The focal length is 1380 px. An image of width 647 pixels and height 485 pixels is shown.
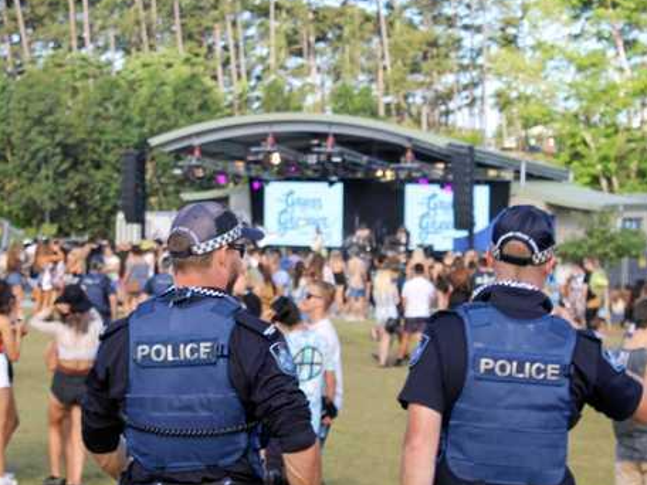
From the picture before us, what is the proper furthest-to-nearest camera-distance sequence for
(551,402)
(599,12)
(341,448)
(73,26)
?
(73,26) > (599,12) > (341,448) > (551,402)

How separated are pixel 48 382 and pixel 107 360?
13.4m

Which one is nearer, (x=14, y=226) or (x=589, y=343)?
(x=589, y=343)

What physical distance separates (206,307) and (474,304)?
74cm

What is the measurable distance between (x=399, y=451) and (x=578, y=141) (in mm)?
40818

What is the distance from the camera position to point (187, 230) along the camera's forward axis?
384 cm

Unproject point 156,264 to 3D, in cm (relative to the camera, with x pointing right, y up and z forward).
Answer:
(-276, -36, 2278)

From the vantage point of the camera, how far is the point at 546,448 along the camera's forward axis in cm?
372

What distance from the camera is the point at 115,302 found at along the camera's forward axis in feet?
70.8

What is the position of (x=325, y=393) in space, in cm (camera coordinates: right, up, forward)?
(1, -92, 836)

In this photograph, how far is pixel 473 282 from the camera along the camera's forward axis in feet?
65.7

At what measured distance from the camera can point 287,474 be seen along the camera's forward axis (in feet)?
12.2

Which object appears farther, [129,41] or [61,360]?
[129,41]

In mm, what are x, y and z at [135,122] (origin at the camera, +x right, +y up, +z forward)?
(-7388, 4711, 53958)

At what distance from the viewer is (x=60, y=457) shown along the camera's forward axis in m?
10.2

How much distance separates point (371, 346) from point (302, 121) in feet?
52.8

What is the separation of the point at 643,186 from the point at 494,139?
2714 centimetres

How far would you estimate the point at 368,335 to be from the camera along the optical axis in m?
25.4

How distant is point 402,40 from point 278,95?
1336 centimetres

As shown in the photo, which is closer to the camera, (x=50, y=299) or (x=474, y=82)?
(x=50, y=299)

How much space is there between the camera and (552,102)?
51.0m

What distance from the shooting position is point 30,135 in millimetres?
51833

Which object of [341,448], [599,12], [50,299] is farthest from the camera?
[599,12]
